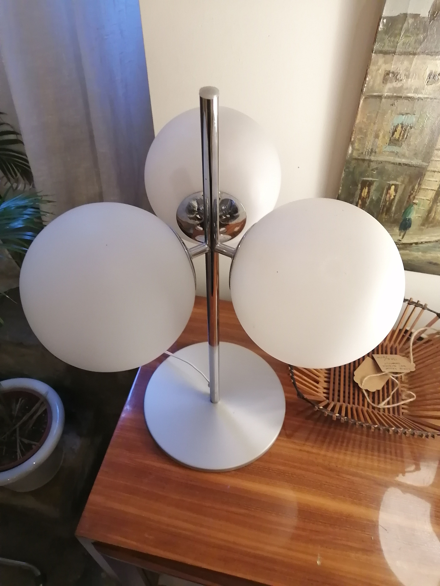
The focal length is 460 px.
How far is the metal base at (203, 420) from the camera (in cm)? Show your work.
Edge pixels: (144, 406), (285, 406)
Actual size ~ 25.6 cm
Size in the image = 285 - 144 = 141 px
Depth = focal length * actual size / size in the image = 460 * 25.6 / 141 = 83.5 cm
